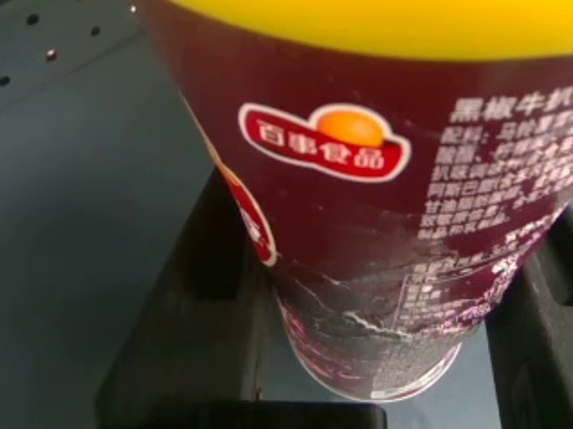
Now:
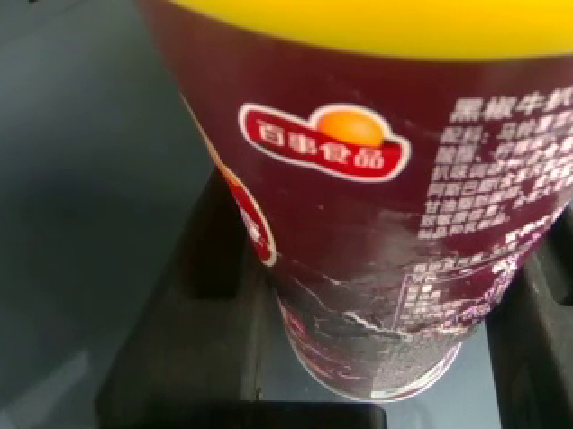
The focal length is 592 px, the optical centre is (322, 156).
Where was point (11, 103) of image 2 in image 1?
[31, 160]
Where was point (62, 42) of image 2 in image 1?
[79, 97]
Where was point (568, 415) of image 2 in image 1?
on the gripper
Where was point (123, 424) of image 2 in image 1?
on the gripper
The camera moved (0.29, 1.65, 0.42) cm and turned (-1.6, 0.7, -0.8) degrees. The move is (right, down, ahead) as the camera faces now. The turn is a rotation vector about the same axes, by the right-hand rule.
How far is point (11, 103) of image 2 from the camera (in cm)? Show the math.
Match in image 1: (31, 160)
Lens distortion: small
With the camera's turn undone = (31, 160) rotated by (1.6, -0.7, 0.8) degrees = (22, 139)
Shift in y = 139 - 103 = 36 px
Pixels from centre = 139 - 156 = -17 px
Depth = (focal length * move down - pixels from centre * move ahead) / shift = (592 * 1.65 - (-17) * 0.42) / 36 = (976.8 - (-7.14)) / 36 = 983.94 / 36 = 27.3 cm
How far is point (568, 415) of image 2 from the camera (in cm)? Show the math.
Match in image 1: it moves with the camera, so can't triangulate
Depth ≈ 6.8 cm
